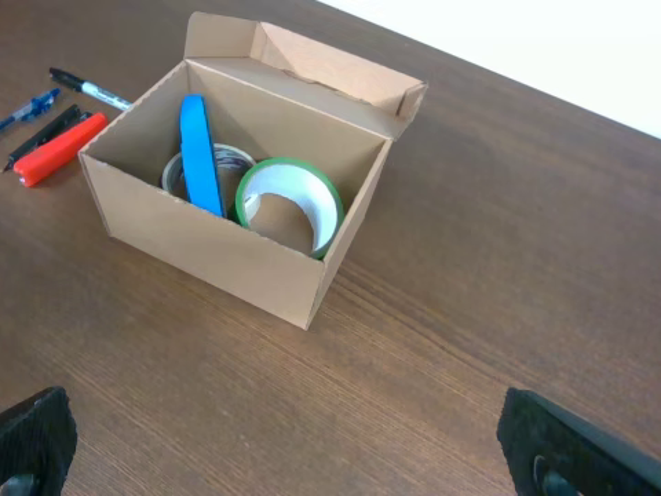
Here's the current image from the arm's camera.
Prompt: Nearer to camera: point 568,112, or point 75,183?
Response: The closer one is point 75,183.

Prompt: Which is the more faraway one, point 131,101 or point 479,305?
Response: Point 131,101, it's more distant.

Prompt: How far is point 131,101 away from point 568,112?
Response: It comes to 53.7 cm.

